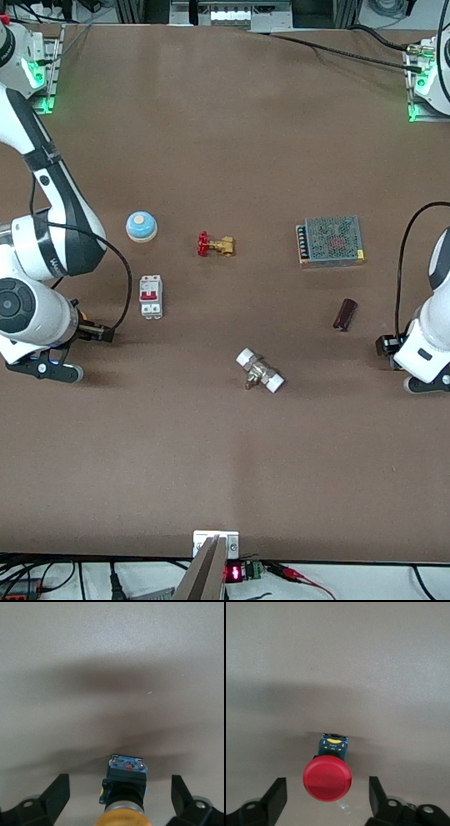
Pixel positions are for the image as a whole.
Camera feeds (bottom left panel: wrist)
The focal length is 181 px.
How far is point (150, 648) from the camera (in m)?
0.16
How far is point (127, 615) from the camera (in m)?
0.15
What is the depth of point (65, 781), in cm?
14.4
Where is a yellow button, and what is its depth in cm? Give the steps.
Pixel: (123, 818)
Edge pixels: (99, 816), (146, 816)
Size in the image = 146 - 99 = 47 px
Actual size: about 3.0 cm
Depth = focal length * actual size / size in the image = 181 * 3.0 / 47 = 11.6 cm
